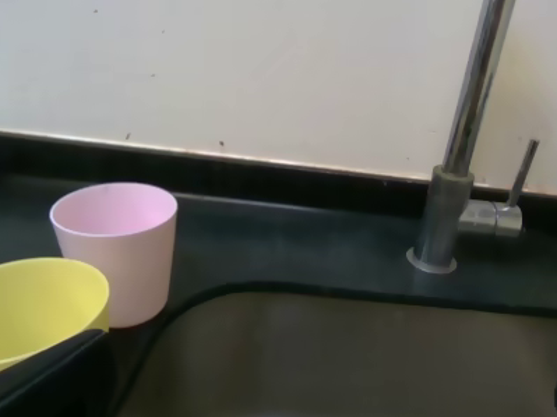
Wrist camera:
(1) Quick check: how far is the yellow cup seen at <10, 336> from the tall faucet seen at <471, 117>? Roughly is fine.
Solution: 0.32 metres
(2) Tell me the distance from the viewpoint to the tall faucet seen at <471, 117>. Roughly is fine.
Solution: 0.33 metres
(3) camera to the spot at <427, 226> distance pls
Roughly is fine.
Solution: 0.37 metres
